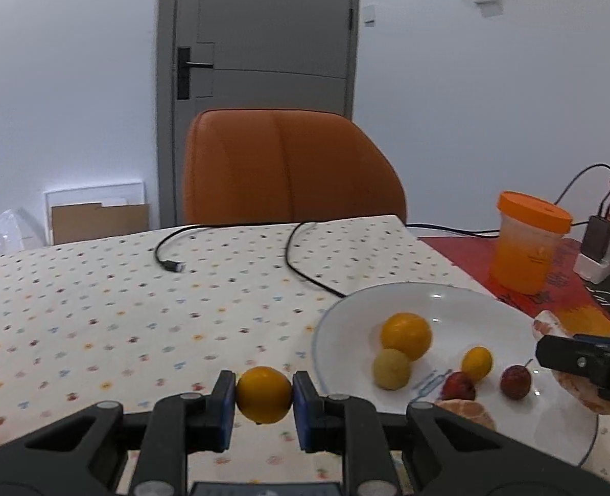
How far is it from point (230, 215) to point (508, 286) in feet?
1.32

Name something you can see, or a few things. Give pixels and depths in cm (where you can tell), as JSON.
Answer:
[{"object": "yellow-green fruit", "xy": [392, 368], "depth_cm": 23.2}, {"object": "black cable", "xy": [297, 270]}, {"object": "small orange fruit", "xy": [264, 393], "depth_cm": 12.3}, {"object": "white plate", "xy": [567, 434], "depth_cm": 20.3}, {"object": "small yellow fruit", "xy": [476, 363], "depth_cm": 24.5}, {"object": "orange chair", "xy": [291, 168], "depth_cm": 70.8}]

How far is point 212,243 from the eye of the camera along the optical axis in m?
0.45

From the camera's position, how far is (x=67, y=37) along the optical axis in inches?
46.55

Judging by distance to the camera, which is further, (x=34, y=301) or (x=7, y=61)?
(x=7, y=61)

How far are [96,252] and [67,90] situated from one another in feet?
4.33

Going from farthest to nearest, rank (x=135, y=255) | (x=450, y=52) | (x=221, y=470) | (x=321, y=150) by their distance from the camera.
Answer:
(x=450, y=52)
(x=321, y=150)
(x=135, y=255)
(x=221, y=470)

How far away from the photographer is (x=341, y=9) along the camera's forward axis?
1528mm

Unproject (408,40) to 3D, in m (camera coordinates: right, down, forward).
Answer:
(0.407, -0.794, 1.262)

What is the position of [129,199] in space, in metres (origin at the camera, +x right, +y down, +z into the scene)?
(-0.752, -0.224, 1.520)

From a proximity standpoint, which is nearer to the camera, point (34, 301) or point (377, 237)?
point (34, 301)

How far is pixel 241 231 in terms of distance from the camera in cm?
48.9

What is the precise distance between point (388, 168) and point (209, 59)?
1.08m

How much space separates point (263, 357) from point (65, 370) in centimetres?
14.9

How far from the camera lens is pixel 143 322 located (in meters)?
0.29

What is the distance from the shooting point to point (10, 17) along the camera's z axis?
3.365 ft

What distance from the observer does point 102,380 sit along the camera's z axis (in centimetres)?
22.4

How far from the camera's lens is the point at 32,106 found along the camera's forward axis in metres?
1.23
